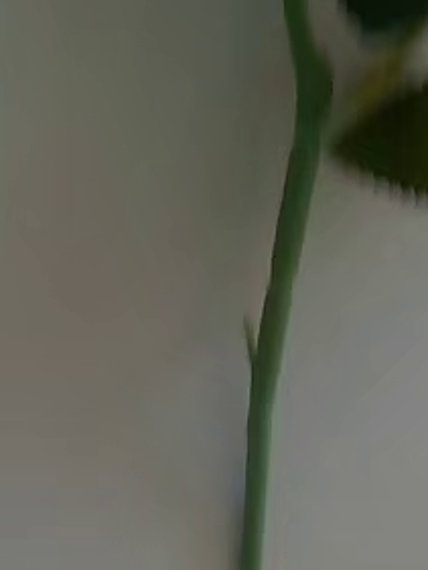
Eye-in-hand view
Estimate depth: point 299,43. Use centimetres. No need to be exact. Answer in a sentence.
Answer:
From the lens, point 299,43 is about 15 cm away.
Order point 195,295 and point 222,11 by distance to the camera: which is closest? Answer in a sentence.
Answer:
Between point 195,295 and point 222,11, the lens is nearest to point 222,11.
Compute the depth of point 17,191 in camera coordinates. Use centimetres. No need to be exact. Answer in a sentence.
Answer:
Point 17,191 is at a depth of 15 cm.
Point 232,510 is how far from the camera? Use centimetres. No need to be exact. Answer in a sentence.
Answer:
The depth of point 232,510 is 20 cm.
